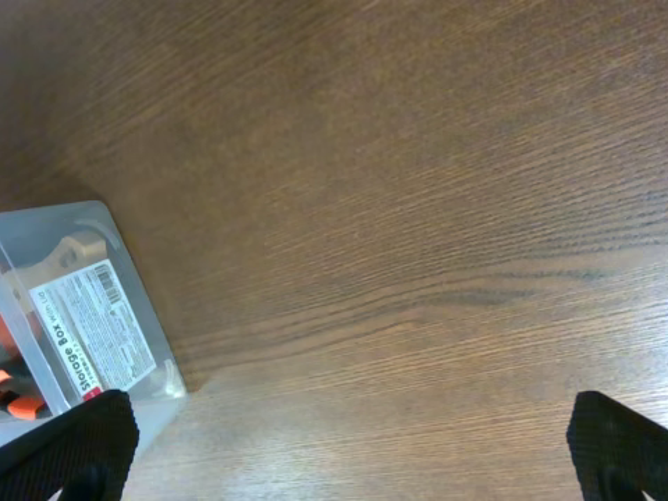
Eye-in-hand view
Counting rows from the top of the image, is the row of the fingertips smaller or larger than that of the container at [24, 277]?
larger
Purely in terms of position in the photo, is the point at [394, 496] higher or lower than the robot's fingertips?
lower
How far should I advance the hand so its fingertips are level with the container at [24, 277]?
around 140 mm
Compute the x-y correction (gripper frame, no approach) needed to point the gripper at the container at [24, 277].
left by 176 mm and down by 43 mm
